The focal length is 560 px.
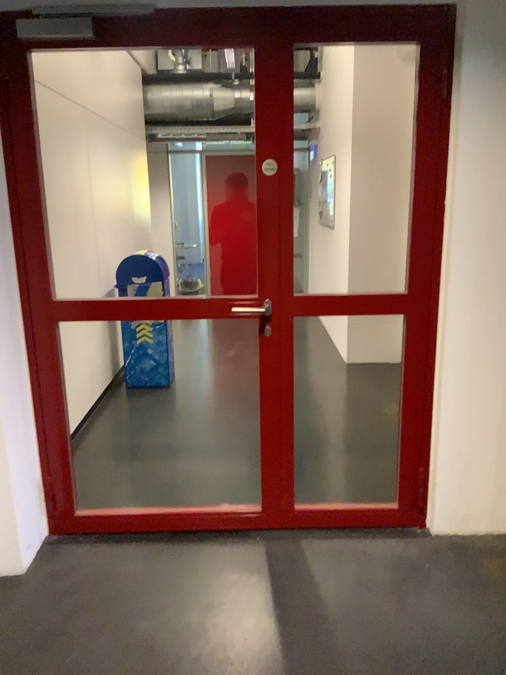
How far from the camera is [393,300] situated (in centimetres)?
242

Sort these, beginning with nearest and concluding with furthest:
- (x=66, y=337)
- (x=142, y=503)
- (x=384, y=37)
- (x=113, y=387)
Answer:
(x=384, y=37), (x=142, y=503), (x=66, y=337), (x=113, y=387)

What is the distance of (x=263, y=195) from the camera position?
2227mm

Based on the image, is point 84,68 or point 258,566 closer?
point 258,566

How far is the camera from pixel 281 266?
7.62ft

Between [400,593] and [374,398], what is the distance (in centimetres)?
227

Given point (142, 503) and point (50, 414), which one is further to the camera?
point (142, 503)

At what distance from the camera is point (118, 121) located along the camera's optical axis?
4.87 m

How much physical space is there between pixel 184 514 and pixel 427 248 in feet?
5.31

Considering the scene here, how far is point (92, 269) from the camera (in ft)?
13.9

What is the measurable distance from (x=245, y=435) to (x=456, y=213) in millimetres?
2070

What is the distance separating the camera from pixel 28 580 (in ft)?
7.51

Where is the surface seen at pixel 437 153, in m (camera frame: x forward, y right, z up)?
(2.21, 0.72, 0.72)

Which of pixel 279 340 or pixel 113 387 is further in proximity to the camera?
pixel 113 387

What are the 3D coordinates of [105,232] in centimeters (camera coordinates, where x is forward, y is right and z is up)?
(451, -119, 83)

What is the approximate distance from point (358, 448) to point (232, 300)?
1.51 meters

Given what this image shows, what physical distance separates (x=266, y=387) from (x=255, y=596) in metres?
0.82

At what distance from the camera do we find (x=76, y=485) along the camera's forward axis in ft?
9.78

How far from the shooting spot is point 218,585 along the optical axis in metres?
2.22

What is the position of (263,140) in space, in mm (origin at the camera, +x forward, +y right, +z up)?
(2189, 37, 761)

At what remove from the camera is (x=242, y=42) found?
82.8 inches

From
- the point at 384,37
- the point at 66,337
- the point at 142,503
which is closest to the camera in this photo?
the point at 384,37

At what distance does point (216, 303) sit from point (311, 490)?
1.17 metres
